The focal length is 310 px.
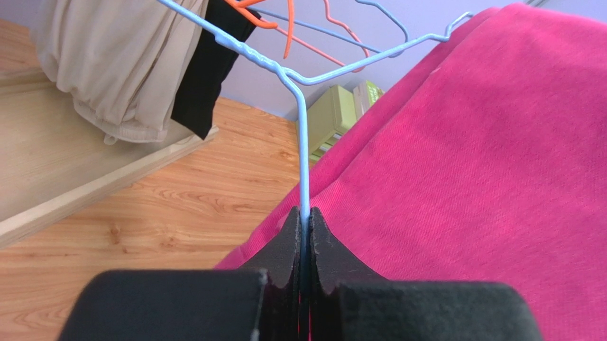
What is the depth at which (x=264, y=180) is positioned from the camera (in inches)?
31.18

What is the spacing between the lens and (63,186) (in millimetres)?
485

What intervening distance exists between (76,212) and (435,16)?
91.5cm

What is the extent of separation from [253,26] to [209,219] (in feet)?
1.274

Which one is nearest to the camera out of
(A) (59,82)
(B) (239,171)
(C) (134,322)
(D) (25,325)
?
(C) (134,322)

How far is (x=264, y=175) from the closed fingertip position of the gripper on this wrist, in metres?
0.660

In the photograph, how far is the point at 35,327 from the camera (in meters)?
0.390

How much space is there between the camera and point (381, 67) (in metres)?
0.924

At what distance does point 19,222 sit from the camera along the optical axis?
0.391m

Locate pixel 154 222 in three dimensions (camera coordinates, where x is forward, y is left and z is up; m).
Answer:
(0.555, 0.278, -0.089)

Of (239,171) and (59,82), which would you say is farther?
(239,171)

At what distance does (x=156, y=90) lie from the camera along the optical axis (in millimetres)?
432

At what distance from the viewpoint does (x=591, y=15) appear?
736mm

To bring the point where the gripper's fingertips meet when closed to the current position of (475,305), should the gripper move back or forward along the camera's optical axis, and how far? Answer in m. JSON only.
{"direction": "back", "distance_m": 0.117}

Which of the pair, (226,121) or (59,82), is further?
(226,121)

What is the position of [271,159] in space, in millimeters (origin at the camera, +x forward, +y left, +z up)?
(848, 101, 38)

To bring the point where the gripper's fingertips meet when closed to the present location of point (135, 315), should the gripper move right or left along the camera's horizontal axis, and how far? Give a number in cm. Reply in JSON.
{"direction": "left", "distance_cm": 1.7}

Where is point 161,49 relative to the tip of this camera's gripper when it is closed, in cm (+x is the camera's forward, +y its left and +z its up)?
(25.2, 19.1, 18.2)

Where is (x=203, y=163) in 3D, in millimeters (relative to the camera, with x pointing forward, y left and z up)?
(693, 236, 22)

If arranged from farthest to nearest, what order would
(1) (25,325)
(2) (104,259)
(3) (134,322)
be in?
(2) (104,259) → (1) (25,325) → (3) (134,322)

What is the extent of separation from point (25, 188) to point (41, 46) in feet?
0.680

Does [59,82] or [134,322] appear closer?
[134,322]

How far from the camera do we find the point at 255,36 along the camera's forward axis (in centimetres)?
73.5

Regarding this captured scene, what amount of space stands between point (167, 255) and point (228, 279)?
22.66 inches

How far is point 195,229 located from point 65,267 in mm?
209

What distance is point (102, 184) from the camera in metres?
0.481

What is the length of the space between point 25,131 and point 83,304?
0.635 meters
